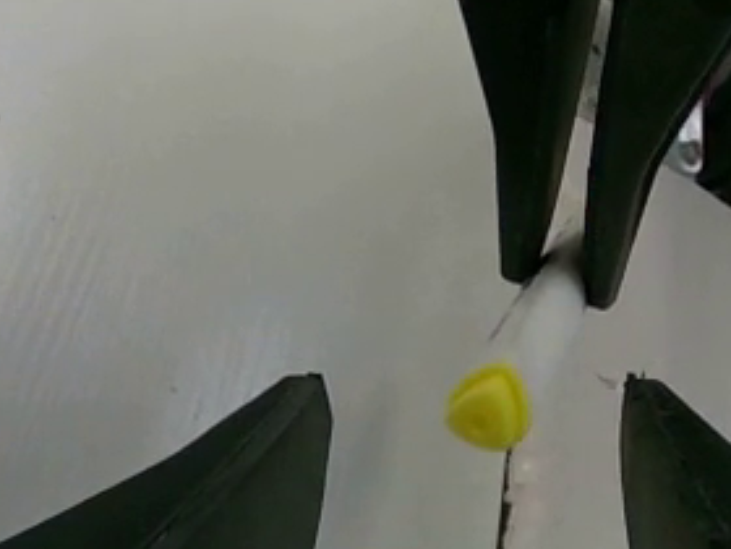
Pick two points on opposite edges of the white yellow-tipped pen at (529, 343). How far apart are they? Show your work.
Real size ≈ 1.3 cm
Opposite edges: (498, 327), (563, 362)
Size in the image = √((563 − 498)² + (362 − 327)²) = 74 px
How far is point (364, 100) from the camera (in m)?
0.397
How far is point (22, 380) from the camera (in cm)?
28.6
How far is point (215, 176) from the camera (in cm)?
34.6
